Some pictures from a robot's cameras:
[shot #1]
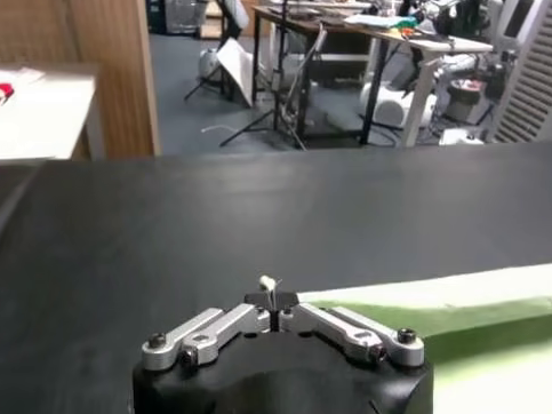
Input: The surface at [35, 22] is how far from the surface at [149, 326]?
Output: Approximately 117.0 centimeters.
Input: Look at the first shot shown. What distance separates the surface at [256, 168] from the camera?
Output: Approximately 52.8 centimeters.
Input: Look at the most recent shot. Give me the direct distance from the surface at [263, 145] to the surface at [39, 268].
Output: Approximately 220.5 centimeters.
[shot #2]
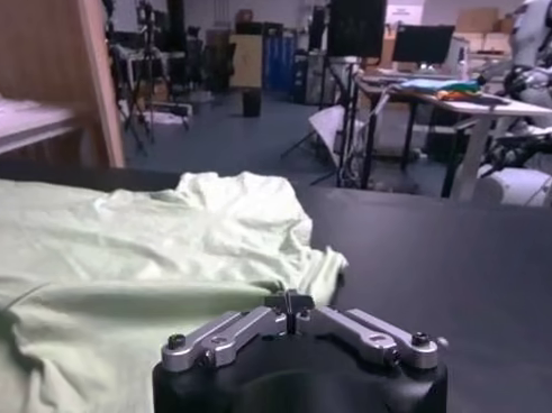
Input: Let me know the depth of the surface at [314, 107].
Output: Approximately 604.6 centimeters.
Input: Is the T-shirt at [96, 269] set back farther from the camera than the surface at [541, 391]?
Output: Yes.
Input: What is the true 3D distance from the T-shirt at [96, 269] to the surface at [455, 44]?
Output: Approximately 471.2 centimeters.
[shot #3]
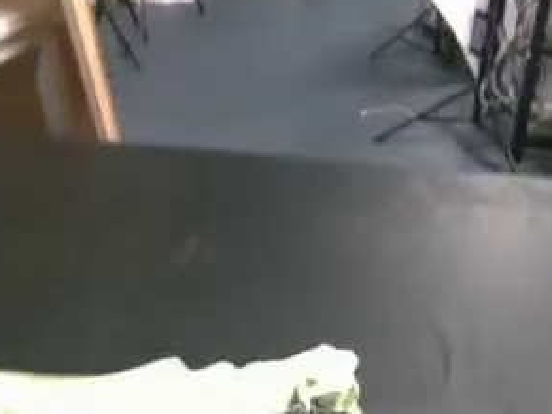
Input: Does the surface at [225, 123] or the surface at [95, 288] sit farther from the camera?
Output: The surface at [225, 123].
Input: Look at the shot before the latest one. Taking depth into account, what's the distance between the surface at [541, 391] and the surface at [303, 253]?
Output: Approximately 20.2 centimeters.
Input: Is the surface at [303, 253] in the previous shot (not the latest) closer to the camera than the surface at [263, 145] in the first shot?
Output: Yes.
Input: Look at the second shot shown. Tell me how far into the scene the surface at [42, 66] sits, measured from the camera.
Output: Approximately 137.2 centimeters.
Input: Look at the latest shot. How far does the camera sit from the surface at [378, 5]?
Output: Approximately 422.8 centimeters.
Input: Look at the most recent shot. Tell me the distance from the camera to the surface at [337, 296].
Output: Approximately 40.1 centimeters.
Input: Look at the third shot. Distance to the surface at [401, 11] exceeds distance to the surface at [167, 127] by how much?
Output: Approximately 136.7 centimeters.
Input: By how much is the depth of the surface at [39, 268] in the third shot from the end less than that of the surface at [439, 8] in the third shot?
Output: 258.6 centimeters.
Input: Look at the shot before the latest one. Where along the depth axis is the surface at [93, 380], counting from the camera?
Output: Approximately 22.4 centimeters.
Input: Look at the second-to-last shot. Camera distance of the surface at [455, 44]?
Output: Approximately 410.8 centimeters.
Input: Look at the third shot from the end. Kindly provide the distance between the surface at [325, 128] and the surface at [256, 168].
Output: Approximately 243.6 centimeters.
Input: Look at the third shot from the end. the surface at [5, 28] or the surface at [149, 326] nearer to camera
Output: The surface at [149, 326].
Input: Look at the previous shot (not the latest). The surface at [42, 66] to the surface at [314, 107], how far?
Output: Approximately 502.6 centimeters.
